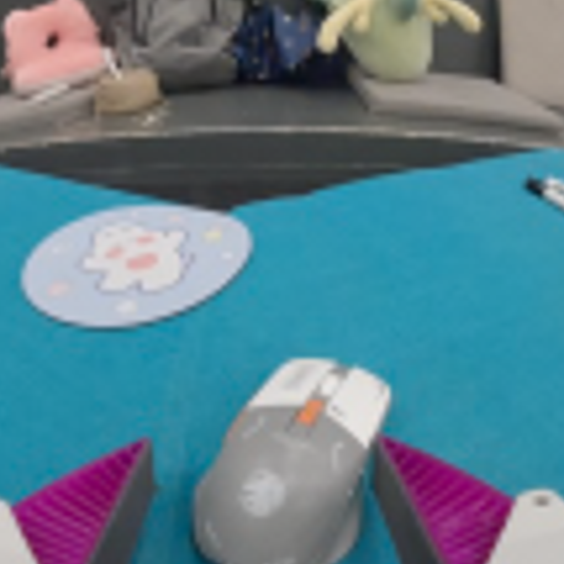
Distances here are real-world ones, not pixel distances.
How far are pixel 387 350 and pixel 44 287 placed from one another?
0.263 m

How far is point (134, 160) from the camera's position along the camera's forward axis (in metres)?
0.758

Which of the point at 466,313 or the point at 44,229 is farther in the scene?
the point at 44,229

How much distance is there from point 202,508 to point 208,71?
1056 millimetres

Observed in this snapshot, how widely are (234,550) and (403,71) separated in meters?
1.043

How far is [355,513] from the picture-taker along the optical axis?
0.166 metres

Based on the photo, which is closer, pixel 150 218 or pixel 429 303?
pixel 429 303

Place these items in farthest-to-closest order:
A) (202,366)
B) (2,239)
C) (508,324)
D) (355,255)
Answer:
(2,239), (355,255), (508,324), (202,366)

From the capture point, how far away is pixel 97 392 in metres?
0.249

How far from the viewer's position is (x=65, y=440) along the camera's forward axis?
21.8 centimetres

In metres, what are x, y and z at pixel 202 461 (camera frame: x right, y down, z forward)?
(-0.038, 0.089, 0.215)

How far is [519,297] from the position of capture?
33.0cm

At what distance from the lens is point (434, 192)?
51.2 centimetres

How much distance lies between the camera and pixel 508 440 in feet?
0.721

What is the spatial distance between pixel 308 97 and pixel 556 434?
0.910 meters

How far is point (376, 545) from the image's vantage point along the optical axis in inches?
6.91

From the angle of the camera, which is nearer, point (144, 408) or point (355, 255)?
point (144, 408)

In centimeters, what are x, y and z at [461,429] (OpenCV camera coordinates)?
(9.8, 8.0, 22.9)

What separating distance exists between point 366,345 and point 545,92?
49.99 inches

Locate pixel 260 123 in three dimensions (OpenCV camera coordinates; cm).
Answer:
(-3.5, -27.5, 77.2)

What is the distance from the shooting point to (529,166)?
0.617 m

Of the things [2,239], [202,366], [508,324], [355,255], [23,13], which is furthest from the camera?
[23,13]

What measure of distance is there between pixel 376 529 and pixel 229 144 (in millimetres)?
676
